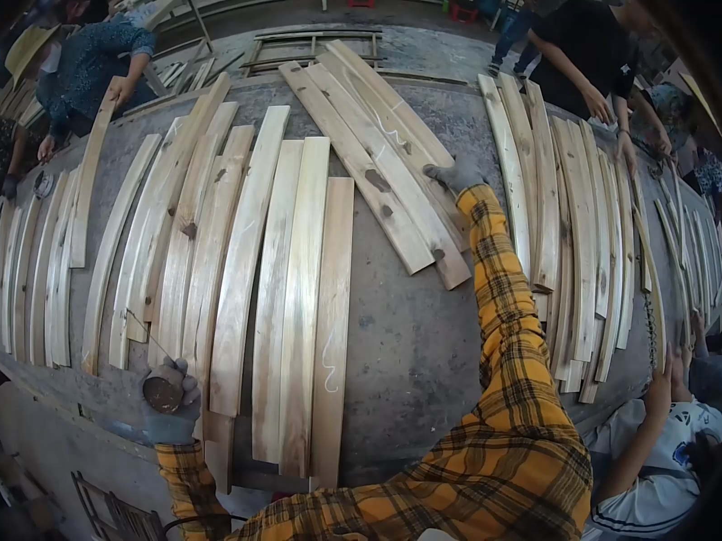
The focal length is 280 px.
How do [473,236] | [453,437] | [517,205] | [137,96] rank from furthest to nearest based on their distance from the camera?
[137,96], [517,205], [473,236], [453,437]

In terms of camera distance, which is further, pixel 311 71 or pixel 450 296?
pixel 311 71

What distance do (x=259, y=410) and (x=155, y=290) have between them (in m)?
0.294

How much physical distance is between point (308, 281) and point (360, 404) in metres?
0.221

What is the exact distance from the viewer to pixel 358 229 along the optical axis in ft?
1.605

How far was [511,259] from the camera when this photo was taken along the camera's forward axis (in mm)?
363

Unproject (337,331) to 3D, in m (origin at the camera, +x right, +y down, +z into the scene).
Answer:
(-0.037, 0.095, 0.430)

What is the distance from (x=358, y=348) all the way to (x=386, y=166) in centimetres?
33.3

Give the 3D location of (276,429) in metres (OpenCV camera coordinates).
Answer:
(-0.132, 0.260, 0.383)

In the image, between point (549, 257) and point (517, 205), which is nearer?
point (549, 257)

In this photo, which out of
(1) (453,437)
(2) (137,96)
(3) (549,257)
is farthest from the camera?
(2) (137,96)

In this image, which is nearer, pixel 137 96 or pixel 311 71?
pixel 311 71

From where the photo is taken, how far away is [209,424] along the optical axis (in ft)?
1.189

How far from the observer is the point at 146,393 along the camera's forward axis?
250 millimetres

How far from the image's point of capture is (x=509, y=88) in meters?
0.547

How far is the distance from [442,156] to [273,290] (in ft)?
1.333

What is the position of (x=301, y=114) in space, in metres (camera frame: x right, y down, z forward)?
(-0.126, -0.349, 0.537)

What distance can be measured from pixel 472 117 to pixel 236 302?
0.653 meters

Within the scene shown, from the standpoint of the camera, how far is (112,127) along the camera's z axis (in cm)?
51.7

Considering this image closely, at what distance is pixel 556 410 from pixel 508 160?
52.3cm

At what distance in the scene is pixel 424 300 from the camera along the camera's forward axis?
473mm

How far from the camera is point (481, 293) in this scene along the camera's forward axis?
38.3 cm

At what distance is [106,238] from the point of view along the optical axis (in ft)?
1.364
